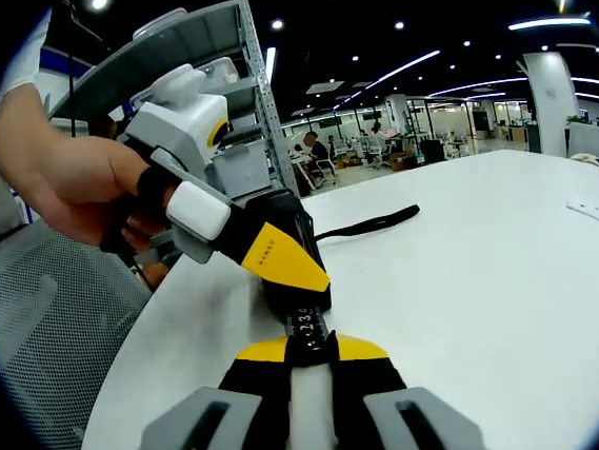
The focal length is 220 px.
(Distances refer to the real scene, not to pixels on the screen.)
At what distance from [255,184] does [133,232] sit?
104.1 centimetres

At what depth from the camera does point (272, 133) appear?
884mm

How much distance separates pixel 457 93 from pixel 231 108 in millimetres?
6663

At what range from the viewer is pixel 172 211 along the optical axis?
11.3 centimetres

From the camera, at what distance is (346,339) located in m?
0.09

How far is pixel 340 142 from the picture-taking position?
5592 millimetres

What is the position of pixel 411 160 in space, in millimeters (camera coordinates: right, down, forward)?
(2292, -1356, 4074)

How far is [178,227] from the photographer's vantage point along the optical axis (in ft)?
0.40

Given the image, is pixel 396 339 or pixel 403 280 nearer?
pixel 396 339

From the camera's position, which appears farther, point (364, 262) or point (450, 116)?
point (450, 116)

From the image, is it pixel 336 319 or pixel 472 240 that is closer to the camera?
pixel 336 319

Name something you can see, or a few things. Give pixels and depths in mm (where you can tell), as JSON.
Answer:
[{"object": "case", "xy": [294, 230], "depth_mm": 146}, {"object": "mesh chair", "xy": [36, 331]}]

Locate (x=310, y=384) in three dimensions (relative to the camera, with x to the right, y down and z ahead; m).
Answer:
(0.004, 0.085, 0.097)

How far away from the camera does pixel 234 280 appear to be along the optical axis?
0.24 meters

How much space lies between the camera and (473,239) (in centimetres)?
16.8

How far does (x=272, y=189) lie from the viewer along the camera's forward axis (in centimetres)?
112.6

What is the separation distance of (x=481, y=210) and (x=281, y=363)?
28.5cm

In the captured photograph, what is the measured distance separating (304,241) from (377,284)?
0.07m
